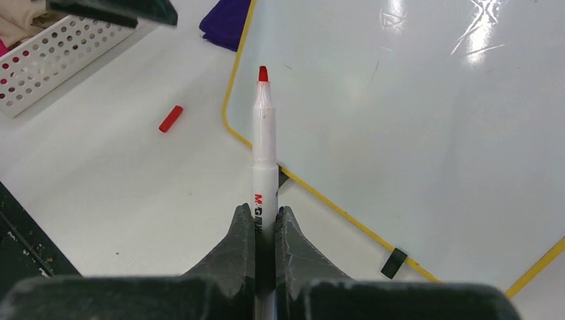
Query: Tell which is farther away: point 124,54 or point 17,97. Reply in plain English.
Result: Measured from the camera, the farther of point 124,54 and point 17,97 is point 124,54.
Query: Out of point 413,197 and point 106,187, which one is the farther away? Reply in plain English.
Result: Comparing how far point 413,197 and point 106,187 are from the camera, the farther is point 106,187.
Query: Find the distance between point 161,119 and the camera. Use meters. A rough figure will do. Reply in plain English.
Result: Along the camera's viewing axis, point 161,119 is 0.47 m out.
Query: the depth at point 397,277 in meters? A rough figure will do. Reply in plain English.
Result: By my estimate, point 397,277 is 0.35 m from the camera.
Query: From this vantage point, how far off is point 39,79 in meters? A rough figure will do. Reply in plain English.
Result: Point 39,79 sits 0.48 m from the camera.
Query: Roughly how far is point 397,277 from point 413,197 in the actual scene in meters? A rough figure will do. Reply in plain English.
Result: The straight-line distance between point 397,277 and point 413,197 is 0.09 m.
